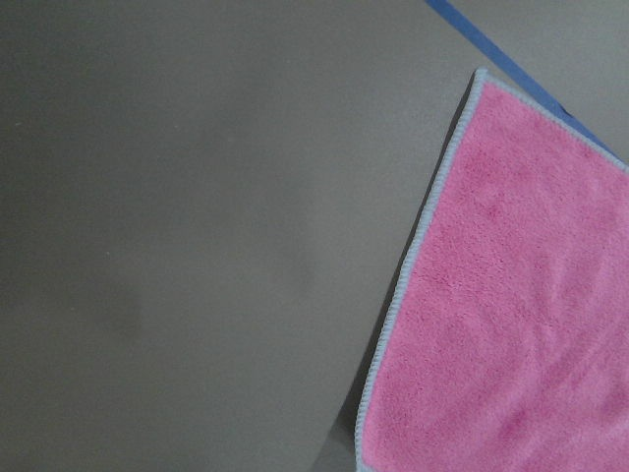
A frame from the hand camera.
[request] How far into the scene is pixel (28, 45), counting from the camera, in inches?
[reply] I'd estimate 8.0 in.
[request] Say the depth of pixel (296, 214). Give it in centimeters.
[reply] About 24.1 cm.
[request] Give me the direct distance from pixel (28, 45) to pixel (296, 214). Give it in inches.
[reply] My estimate is 5.7 in.
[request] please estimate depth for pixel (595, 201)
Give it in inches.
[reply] 12.0 in from the camera.
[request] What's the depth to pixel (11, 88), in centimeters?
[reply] The camera is 20.1 cm from pixel (11, 88).
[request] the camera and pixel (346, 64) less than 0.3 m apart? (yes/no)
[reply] yes
